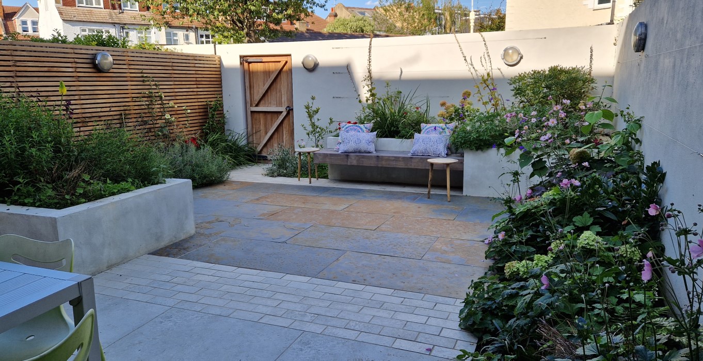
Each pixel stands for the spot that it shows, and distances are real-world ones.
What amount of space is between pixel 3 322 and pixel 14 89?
215 inches

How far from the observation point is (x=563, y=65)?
739 centimetres

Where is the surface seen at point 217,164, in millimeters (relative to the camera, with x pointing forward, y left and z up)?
(7730, 2093, 246)

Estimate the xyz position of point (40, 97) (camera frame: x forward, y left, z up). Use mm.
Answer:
(6328, 3978, 1060)

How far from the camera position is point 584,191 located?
132 inches

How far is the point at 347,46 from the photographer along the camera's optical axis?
8789 millimetres

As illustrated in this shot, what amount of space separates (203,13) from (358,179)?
8.52 m

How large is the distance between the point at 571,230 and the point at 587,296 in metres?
0.61

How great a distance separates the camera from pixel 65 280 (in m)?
1.95

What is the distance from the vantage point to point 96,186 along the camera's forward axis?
13.6ft

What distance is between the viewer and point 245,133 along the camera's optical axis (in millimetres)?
10000

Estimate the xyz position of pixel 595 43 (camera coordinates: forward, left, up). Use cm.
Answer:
(711, -351, 197)

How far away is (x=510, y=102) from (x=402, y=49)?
2008 millimetres

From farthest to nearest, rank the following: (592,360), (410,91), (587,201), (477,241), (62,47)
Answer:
(410,91) > (62,47) > (477,241) > (587,201) > (592,360)

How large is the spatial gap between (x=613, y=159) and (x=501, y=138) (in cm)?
260

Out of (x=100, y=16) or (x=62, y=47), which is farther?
(x=100, y=16)

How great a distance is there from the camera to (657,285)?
69.1 inches

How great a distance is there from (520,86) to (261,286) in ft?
17.0

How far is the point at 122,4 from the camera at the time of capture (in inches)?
1137

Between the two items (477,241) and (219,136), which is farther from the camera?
(219,136)

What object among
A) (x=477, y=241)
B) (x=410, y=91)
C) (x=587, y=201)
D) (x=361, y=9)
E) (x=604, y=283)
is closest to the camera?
(x=604, y=283)

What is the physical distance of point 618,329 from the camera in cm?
202

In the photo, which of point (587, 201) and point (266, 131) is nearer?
point (587, 201)
